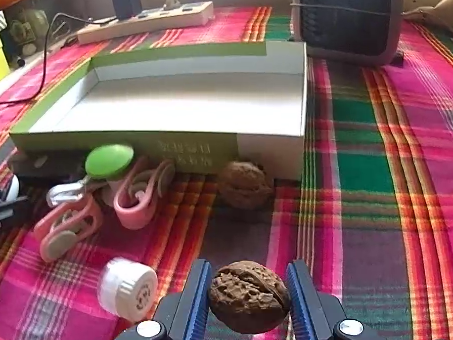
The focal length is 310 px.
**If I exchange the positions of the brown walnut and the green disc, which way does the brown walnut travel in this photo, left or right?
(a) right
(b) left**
b

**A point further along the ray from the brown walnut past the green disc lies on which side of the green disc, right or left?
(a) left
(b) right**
a

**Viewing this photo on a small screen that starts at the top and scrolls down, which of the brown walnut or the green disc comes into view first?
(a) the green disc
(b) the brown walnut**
a

